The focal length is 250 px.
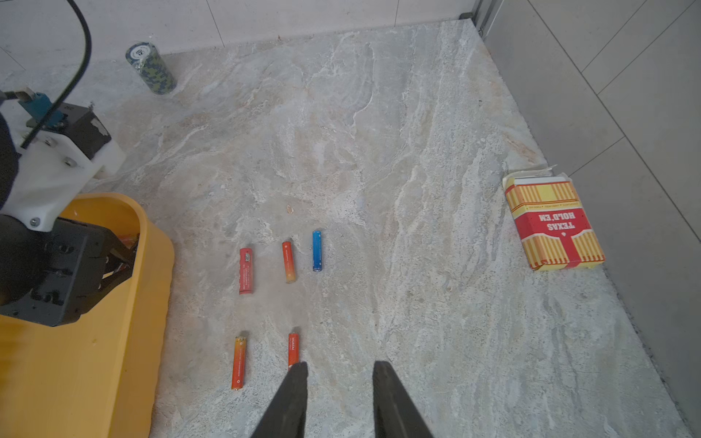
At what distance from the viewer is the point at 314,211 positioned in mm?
306

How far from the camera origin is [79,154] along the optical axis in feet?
0.60

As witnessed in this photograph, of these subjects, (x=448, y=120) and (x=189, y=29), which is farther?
(x=189, y=29)

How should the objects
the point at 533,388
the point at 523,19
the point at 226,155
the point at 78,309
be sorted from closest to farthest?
1. the point at 78,309
2. the point at 533,388
3. the point at 226,155
4. the point at 523,19

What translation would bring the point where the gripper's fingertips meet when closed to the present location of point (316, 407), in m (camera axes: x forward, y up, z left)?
(0.137, -0.103, 0.022)

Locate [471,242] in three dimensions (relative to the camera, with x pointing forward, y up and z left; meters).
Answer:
(0.288, -0.011, -0.154)

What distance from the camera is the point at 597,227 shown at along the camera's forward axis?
0.32 meters

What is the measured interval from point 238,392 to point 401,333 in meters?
0.17

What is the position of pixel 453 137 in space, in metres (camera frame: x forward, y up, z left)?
(0.342, 0.122, -0.159)

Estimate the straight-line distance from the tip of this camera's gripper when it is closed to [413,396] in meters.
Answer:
0.18

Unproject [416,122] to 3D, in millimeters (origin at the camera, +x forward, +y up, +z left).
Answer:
(353, 146, -111)

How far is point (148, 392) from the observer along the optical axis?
0.716 ft

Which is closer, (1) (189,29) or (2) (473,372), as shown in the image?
(2) (473,372)

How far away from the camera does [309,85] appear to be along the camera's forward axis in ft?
1.26

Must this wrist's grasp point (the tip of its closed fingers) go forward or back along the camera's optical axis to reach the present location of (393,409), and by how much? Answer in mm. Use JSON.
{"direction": "back", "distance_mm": 27}

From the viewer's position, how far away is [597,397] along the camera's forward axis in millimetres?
232

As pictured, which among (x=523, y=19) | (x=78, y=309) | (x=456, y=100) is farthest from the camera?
(x=523, y=19)

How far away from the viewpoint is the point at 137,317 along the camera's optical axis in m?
0.20

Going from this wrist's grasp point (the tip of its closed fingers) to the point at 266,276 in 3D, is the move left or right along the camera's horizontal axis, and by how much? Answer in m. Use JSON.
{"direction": "left", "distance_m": 0.083}

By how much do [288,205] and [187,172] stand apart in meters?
0.15

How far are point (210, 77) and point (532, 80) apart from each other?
1.684ft

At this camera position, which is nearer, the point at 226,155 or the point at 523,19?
the point at 226,155

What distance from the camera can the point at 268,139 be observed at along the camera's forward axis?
347mm

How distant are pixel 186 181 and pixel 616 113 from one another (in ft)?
1.76

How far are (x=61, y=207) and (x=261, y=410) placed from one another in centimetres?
21.8

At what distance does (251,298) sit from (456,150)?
31.5 centimetres

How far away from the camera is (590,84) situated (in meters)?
0.32
